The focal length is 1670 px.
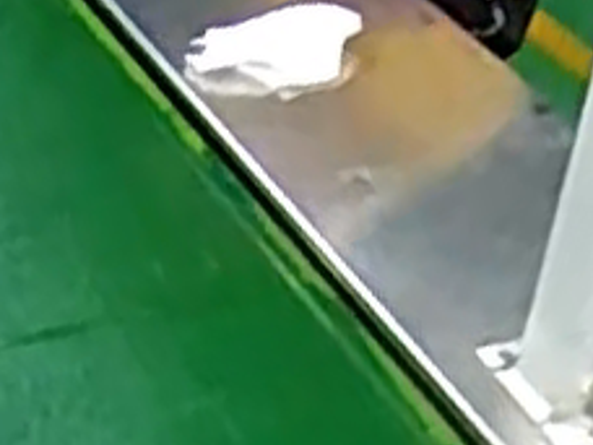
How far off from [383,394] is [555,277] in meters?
0.13

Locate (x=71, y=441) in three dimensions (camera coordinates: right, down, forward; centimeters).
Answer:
(-12.3, 12.0, 91.1)

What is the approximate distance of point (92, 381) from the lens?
96.5 cm

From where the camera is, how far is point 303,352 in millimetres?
1009

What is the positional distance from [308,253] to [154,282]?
0.10 meters

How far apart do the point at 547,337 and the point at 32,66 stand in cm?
50.3

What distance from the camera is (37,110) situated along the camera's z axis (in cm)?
118.7

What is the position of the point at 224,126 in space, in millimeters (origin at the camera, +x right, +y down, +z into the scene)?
(-51, -68, 1182)

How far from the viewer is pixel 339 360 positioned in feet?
3.27

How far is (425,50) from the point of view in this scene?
1.21 metres

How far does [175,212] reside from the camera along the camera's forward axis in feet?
3.61

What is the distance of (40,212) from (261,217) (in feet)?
0.48

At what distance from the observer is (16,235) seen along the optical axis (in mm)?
1062

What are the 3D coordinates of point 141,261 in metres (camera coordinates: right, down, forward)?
(-0.098, 0.025, 1.055)

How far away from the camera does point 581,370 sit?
3.051 feet

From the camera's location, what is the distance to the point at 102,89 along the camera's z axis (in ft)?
3.98

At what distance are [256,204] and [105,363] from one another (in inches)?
7.39
